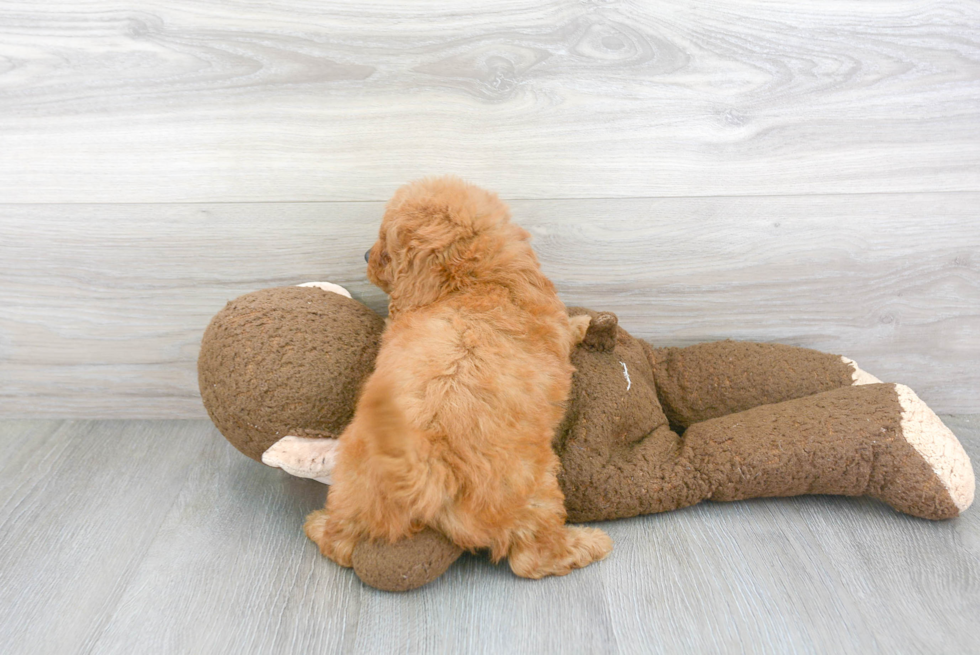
3D dist pixel (859, 560) to the brown plush monkey toy at (606, 421) (centimeters): 21
the brown plush monkey toy at (606, 421) range from camera (centimeters): 67
pixel (586, 93) observed depth (centimeters): 71
camera range to pixel (226, 414) (centimeters): 66
d(pixel (11, 70), pixel (226, 414)) (centimeters): 35
